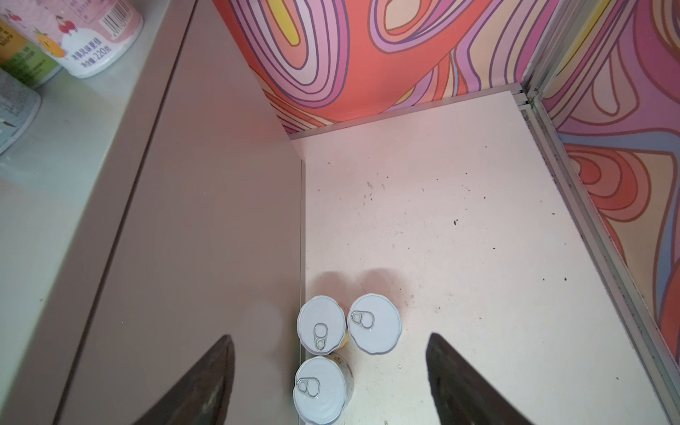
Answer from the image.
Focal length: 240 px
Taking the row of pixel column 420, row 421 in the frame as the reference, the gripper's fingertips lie above it.
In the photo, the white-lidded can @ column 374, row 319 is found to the right of the gripper.
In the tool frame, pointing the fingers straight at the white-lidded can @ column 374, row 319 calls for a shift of 7.1 cm right and 19.0 cm down.
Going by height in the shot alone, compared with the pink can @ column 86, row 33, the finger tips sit lower.
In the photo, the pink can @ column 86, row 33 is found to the left of the gripper.
